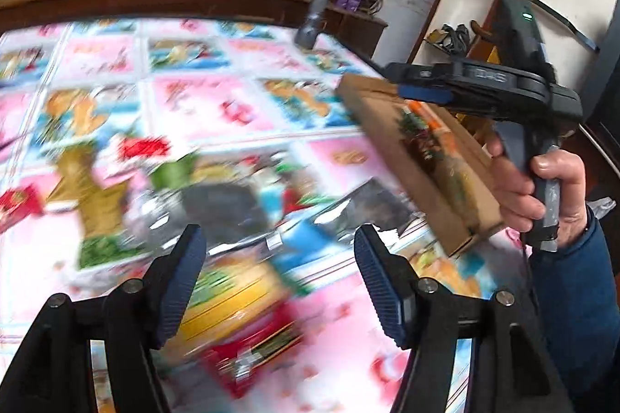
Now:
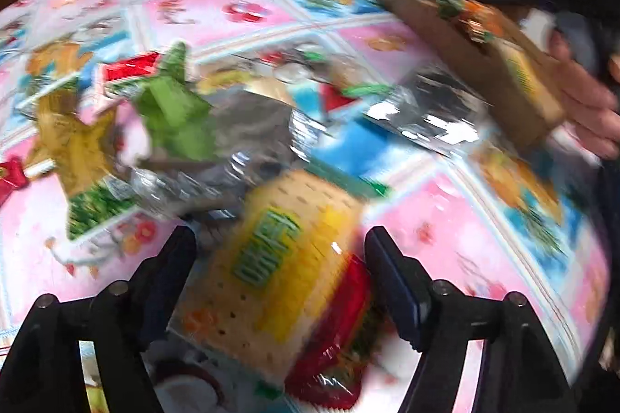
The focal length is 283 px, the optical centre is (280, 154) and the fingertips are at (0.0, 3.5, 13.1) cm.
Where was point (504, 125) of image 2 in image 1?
[435, 232]
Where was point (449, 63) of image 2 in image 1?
[398, 176]
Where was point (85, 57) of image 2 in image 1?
[100, 119]
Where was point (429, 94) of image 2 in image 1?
[370, 206]
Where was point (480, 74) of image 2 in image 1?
[421, 187]
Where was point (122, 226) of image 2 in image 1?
[124, 268]
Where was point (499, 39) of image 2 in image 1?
[447, 155]
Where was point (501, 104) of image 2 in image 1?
[435, 214]
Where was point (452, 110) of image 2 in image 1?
[388, 219]
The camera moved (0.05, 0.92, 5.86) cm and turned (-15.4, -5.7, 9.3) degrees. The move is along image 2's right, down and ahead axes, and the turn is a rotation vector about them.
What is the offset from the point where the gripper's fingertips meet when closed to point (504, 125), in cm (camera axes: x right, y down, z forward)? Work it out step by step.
Match in image 1: (435, 232)
Lens distortion: too large to triangulate
Depth by eye ≈ 17.9 cm
Right of the camera ≈ 18.5 cm
Down from the camera ≈ -2.4 cm
From the fingertips = (right, down, depth) − fingertips = (18.5, -2.4, 17.9) − (0.0, 3.5, 13.1) = (18.5, -5.9, 4.8) cm
Is that point where the fingertips would close? no
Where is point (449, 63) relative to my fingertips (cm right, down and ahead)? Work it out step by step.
Match in image 1: (398, 176)
Lens distortion: too large to triangulate
Depth by eye ≈ 21.8 cm
Right of the camera ≈ 15.7 cm
Down from the camera ≈ -8.5 cm
From the fingertips = (right, down, depth) − fingertips = (15.7, -8.5, 21.8) − (0.0, 3.5, 13.1) = (15.7, -12.0, 8.7) cm
Is that point where the fingertips would close? no
